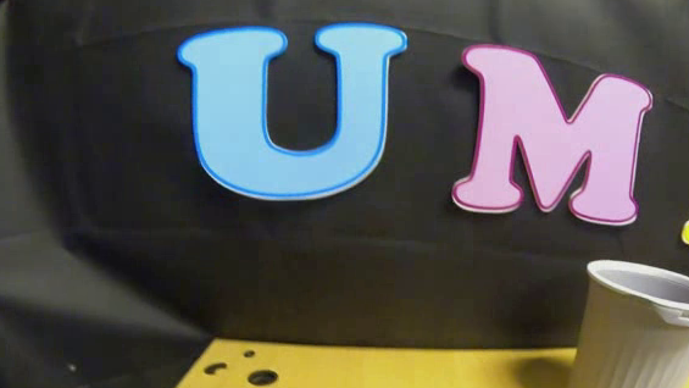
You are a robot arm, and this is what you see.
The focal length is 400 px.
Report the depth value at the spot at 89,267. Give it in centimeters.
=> approx. 56.8 cm
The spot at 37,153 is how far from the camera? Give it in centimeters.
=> approx. 52.4 cm
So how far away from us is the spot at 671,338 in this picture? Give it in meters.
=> approx. 0.304 m
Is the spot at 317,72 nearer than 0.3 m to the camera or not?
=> no
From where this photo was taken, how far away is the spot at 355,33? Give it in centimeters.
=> approx. 50.8 cm
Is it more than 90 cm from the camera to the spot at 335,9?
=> no
